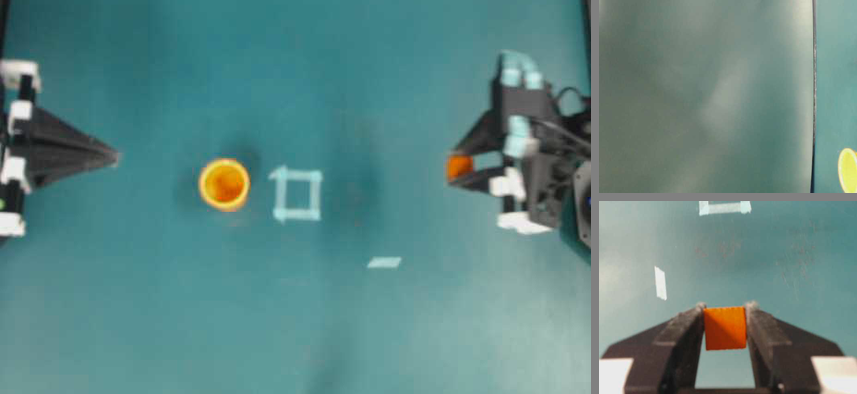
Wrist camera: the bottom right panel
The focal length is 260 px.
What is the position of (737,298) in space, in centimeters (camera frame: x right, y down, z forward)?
(1.4, -0.3, 31.6)

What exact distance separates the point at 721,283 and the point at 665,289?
0.07m

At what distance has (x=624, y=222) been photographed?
1.087 ft

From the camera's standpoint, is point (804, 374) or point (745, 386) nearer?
point (804, 374)

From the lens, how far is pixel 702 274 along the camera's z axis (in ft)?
1.05

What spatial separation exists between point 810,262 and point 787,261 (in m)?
0.03

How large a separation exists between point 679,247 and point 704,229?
3.9cm

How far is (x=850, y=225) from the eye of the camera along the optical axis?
0.32 meters

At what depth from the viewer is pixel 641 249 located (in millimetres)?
327

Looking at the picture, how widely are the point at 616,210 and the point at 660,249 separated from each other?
7.8cm

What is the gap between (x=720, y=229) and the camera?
0.33 meters

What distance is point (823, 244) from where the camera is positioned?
320mm

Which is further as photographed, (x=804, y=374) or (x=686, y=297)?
(x=686, y=297)

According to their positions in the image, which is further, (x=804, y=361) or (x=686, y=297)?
(x=686, y=297)

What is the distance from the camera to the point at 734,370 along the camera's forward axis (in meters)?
0.31

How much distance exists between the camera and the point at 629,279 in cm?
32.3

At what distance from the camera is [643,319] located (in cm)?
31.8

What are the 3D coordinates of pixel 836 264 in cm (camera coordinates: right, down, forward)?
(13.3, -4.4, 31.7)

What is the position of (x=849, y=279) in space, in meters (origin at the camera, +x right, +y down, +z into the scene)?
(0.148, -0.026, 0.315)

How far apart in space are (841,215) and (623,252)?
27.6cm

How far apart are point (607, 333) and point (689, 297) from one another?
4.24 inches
